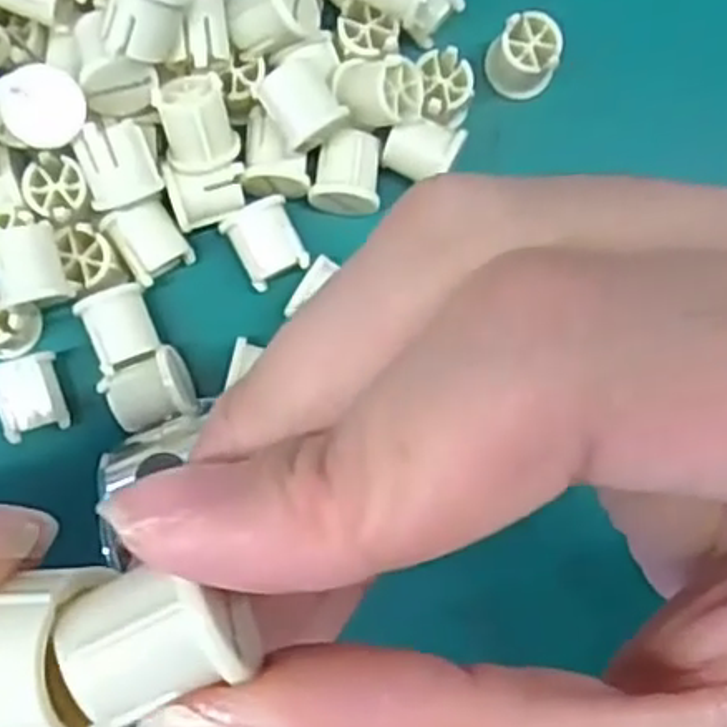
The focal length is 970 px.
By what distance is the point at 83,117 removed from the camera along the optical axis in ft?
0.67

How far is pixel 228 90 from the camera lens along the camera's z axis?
0.728ft

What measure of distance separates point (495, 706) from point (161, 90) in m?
0.16

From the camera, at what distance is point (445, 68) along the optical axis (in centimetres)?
22.5

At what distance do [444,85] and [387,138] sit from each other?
1.8 cm

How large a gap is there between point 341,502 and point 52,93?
14.7 cm

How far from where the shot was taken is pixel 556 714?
0.10 metres

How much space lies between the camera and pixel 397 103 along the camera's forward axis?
21.7cm

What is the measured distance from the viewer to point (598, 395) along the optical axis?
0.08 meters

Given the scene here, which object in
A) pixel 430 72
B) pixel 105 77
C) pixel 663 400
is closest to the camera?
pixel 663 400

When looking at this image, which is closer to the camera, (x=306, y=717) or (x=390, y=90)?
(x=306, y=717)

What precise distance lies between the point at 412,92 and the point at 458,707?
156mm

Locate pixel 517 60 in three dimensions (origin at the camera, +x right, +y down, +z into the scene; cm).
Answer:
(3.5, -7.0, 22.7)

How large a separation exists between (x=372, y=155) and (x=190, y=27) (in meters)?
0.05

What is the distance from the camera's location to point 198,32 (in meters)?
0.21

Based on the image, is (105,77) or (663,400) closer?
(663,400)

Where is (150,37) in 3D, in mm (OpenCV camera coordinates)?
(-42, -65, 197)

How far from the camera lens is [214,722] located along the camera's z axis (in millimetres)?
90

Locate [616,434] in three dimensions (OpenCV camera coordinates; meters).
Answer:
(0.022, 0.006, 0.083)

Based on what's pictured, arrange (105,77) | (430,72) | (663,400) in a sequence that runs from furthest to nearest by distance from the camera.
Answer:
(430,72) → (105,77) → (663,400)

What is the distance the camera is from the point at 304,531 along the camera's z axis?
0.281ft

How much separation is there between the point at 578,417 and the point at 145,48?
0.15 meters
